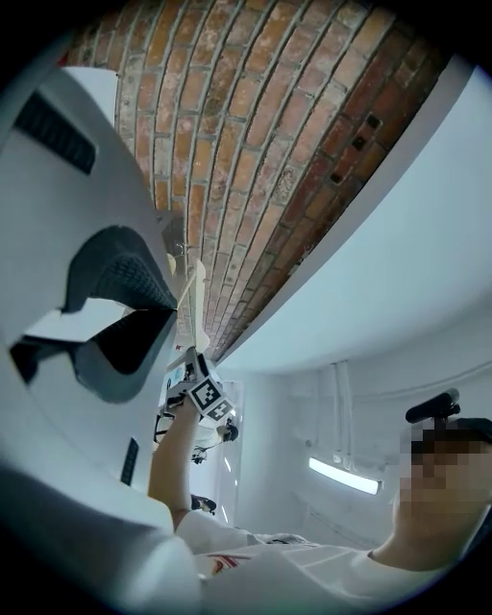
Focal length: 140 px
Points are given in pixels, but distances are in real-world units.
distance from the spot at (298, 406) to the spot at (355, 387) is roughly 1.37 m
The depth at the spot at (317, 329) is 0.78 m.
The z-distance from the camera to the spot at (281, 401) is 2.71 m.
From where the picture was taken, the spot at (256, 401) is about 2.64 m away.
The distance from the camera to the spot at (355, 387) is 1.54 m.
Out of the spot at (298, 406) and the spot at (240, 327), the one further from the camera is the spot at (298, 406).
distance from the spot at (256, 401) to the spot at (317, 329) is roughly 2.58 m
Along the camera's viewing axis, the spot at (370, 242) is 0.29 m out.
